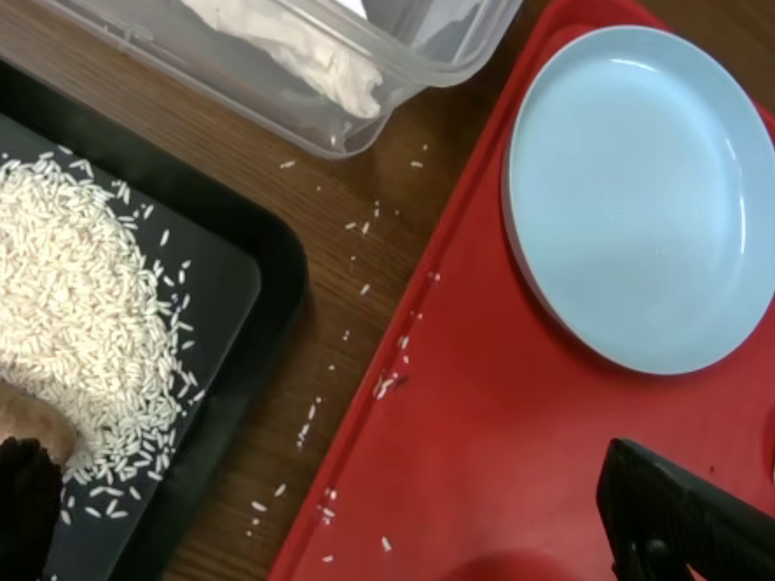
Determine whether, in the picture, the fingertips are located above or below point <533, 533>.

Above.

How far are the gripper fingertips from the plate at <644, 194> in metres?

About 0.292m.

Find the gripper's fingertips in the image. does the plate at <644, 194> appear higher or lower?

Higher.

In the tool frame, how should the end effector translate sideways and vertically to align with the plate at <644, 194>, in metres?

Right by 0.177m, down by 0.029m.

